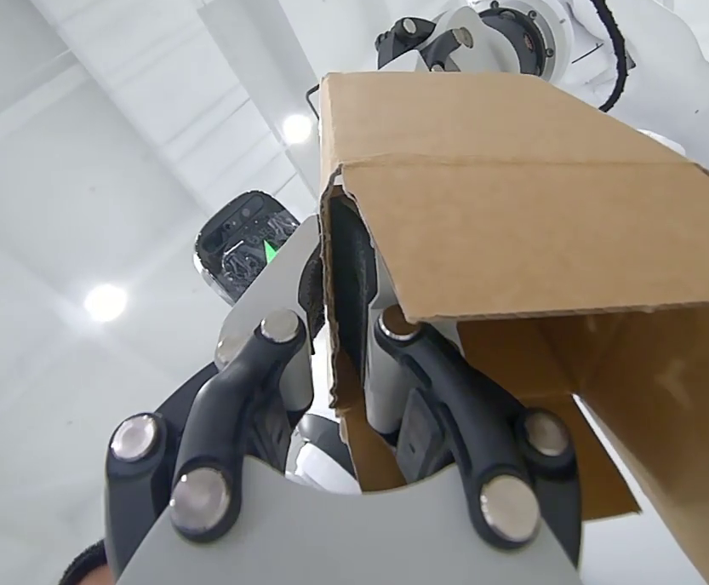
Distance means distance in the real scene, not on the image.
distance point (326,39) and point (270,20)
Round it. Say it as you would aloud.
Sixty-three centimetres
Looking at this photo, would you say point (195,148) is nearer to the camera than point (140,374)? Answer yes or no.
Yes
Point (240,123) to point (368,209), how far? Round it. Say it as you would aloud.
Three hundred forty-five centimetres
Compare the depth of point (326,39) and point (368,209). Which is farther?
Point (326,39)
